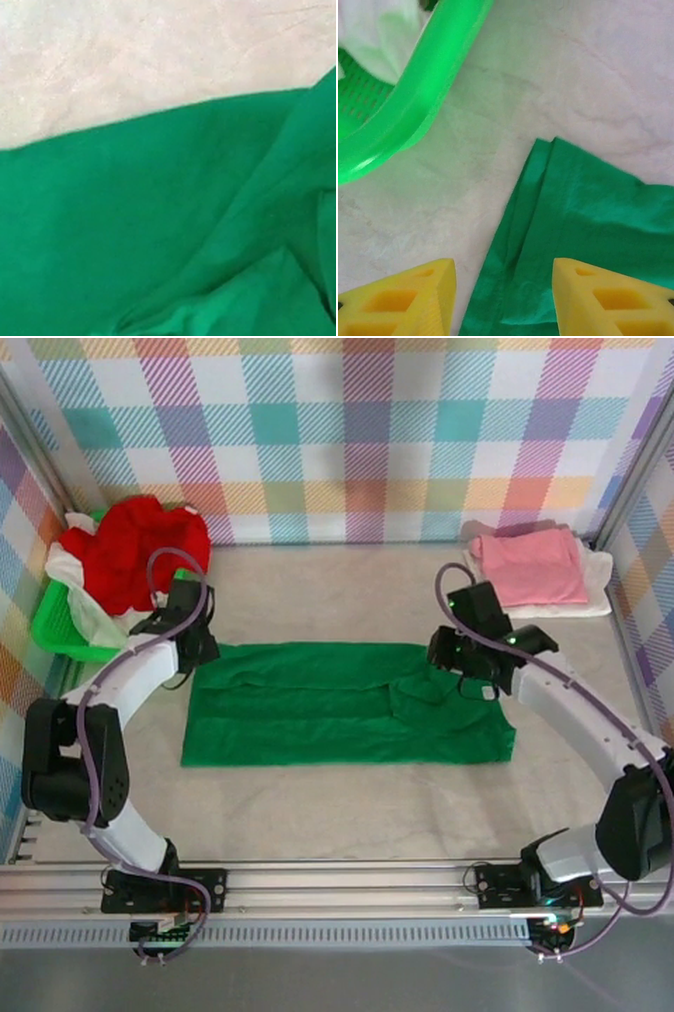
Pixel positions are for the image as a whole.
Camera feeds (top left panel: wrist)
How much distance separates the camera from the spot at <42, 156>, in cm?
Roughly 30.8 cm from the viewpoint.
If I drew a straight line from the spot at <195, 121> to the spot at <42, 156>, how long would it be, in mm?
About 82 mm apart.
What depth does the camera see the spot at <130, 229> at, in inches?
The depth is 11.0 in.
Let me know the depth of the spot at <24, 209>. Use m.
Looks like 0.307 m.
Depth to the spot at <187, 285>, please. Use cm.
Depth: 26.1 cm.
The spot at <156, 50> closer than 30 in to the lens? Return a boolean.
True
